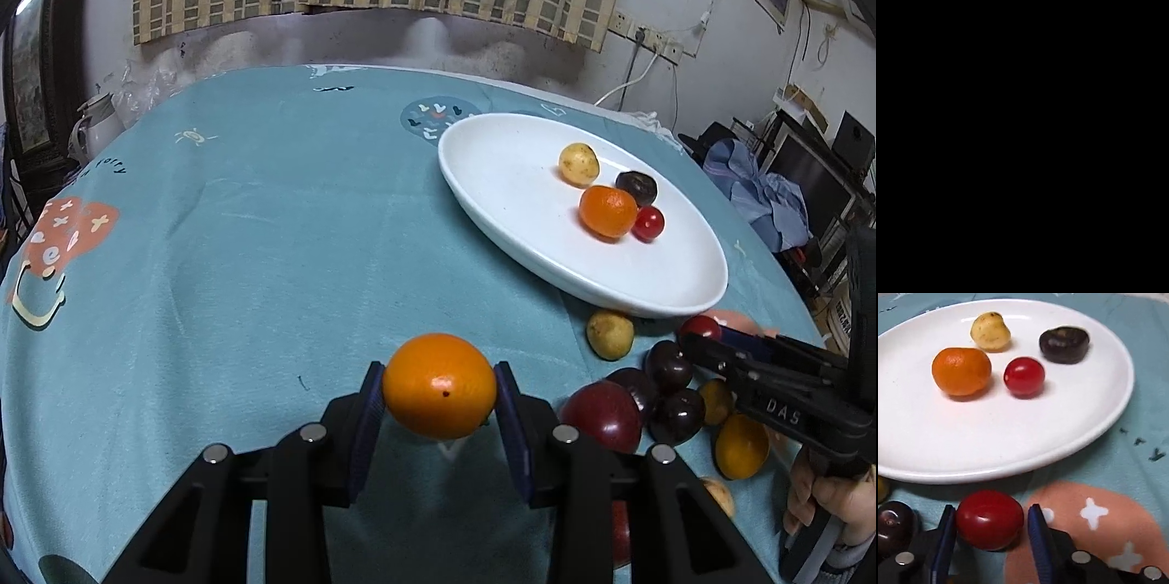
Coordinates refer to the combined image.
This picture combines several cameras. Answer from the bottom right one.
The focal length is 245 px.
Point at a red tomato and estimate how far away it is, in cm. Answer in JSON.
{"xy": [989, 525], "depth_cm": 10.6}
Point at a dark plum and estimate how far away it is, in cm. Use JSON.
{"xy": [1064, 344], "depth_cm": 19.0}
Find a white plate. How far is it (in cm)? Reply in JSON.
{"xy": [901, 425], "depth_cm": 17.7}
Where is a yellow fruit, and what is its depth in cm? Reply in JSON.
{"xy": [991, 332], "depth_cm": 20.8}
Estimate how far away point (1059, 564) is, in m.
0.074
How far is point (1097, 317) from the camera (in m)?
0.271
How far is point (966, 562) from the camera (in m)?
0.114
